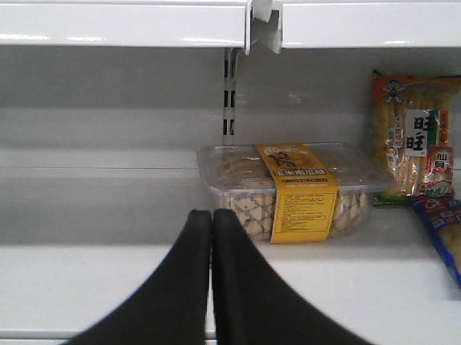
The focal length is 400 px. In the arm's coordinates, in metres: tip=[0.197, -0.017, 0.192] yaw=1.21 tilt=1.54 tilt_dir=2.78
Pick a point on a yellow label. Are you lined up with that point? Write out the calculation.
Yellow label: pixel (306, 188)
Where the gripper would land if lowered straight down: (210, 306)
Offset right in the picture: about 0.117 m
Offset up in the picture: about 0.307 m
Picture right, in the arm's axes = (cos(yaw), sin(yaw)) = (cos(1.21), sin(1.21)) = (0.353, 0.936)
Picture up, in the arm's axes = (-sin(yaw), cos(yaw)) = (-0.936, 0.353)
Move = offset right * picture right + offset up * picture up = 0.117 * (0.353, 0.936) + 0.307 * (-0.936, 0.353) = (-0.246, 0.218) m
New position = tip + move = (0.197, -0.017) + (-0.246, 0.218) = (-0.049, 0.201) m
Length of the move = sqrt((-0.246)^2 + 0.218^2) = 0.329 m
Lined up (within 0.02 m)? 0.329 >= 0.02, so no
